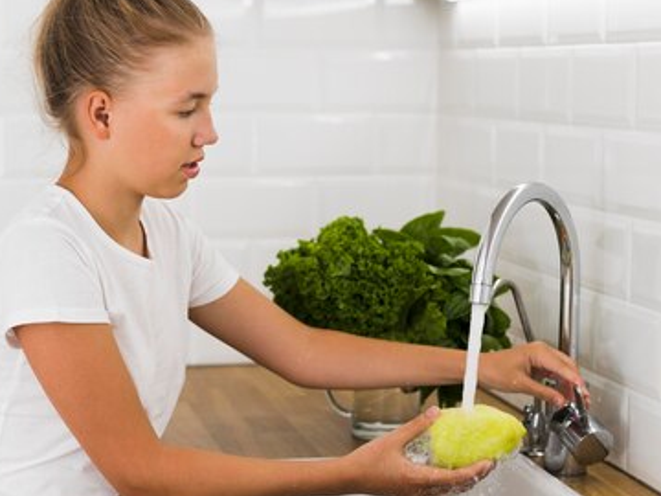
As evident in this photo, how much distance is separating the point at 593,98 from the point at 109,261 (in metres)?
0.69

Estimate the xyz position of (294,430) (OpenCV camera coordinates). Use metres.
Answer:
(-0.05, 0.26, 2.27)

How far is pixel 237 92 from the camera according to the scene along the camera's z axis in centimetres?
275

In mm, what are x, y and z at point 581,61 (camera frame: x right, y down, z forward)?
(334, -249, 2115)

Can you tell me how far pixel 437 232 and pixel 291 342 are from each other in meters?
0.30

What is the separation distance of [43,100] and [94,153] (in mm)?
127

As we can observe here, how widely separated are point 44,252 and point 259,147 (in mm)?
1073

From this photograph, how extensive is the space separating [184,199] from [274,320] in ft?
2.14

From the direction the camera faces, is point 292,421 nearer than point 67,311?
No

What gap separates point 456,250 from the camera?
2293mm

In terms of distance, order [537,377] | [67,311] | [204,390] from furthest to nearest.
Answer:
[204,390]
[537,377]
[67,311]

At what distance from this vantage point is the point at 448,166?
9.11 feet

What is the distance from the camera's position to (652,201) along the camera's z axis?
1897 mm

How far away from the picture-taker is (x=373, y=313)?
7.01 feet

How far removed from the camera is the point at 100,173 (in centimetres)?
183

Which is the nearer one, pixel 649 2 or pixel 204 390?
pixel 649 2

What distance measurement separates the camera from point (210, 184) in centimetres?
275

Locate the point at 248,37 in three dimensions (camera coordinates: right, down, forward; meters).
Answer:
(-0.14, -0.37, 2.75)

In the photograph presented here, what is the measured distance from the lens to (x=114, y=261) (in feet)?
5.98

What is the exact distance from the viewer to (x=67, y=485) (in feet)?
5.93

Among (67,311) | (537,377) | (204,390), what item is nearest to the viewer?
(67,311)

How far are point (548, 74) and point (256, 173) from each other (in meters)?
0.70

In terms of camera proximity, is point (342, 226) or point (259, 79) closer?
point (342, 226)
